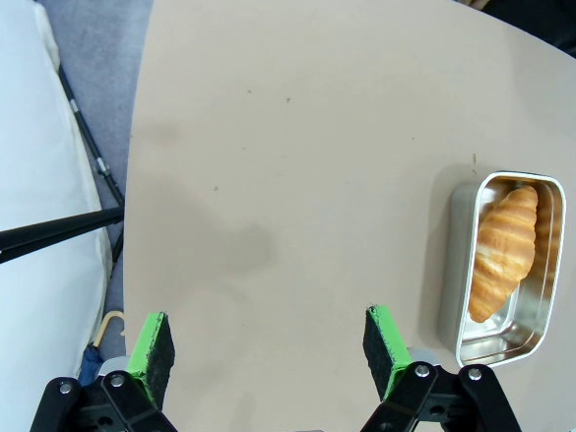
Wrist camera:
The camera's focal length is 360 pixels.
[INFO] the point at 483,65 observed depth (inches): 12.3
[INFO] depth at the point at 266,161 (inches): 11.7
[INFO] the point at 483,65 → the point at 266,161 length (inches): 9.8
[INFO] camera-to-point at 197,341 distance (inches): 12.0
